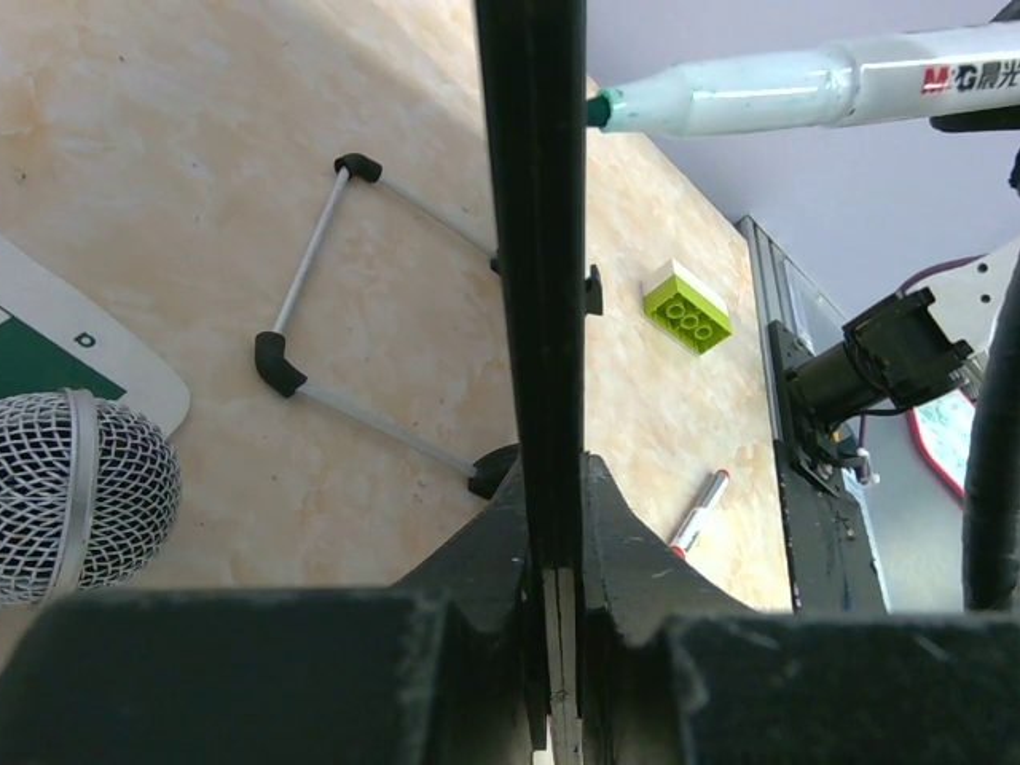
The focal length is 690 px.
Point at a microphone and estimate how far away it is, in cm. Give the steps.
Pixel: (26, 485)
Opposite edges: (27, 394), (27, 601)
Size in pixels = 601 - 394 = 207 px
Physical size ≈ 4.6 cm
Depth = focal length · physical size / size in pixels = 690 · 4.6 / 207 = 15.3 cm
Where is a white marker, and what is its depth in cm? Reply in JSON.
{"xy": [711, 493], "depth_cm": 42.5}
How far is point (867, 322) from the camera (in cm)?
54.9
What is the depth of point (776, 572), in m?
0.45
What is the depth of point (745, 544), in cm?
43.7
